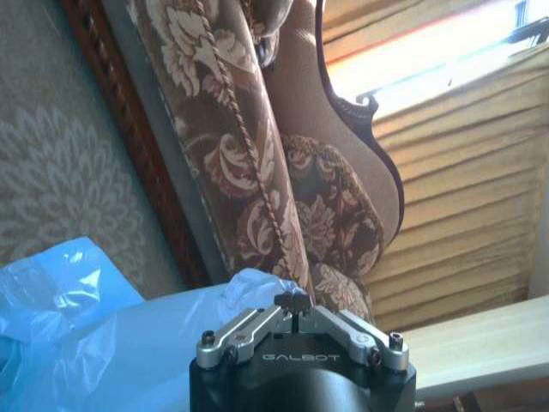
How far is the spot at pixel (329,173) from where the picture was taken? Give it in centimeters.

approx. 142.2 cm

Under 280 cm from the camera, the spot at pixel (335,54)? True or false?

true

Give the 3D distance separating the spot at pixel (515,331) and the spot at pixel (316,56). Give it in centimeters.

approx. 247.8 cm

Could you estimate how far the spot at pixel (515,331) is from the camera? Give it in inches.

approx. 94.0 in

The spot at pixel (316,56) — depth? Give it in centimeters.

approx. 151.3 cm

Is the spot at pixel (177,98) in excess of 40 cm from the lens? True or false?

true

